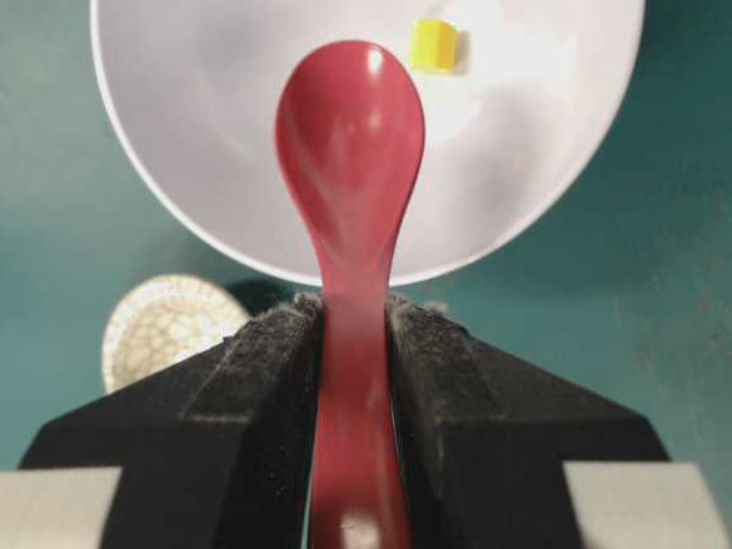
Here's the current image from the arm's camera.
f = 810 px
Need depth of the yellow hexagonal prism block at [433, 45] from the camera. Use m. Around 0.246 m
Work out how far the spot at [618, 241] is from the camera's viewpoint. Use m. Around 0.268 m
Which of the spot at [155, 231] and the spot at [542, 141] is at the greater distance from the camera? The spot at [155, 231]
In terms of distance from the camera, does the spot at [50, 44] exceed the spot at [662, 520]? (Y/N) Y
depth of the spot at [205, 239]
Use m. Around 0.227 m
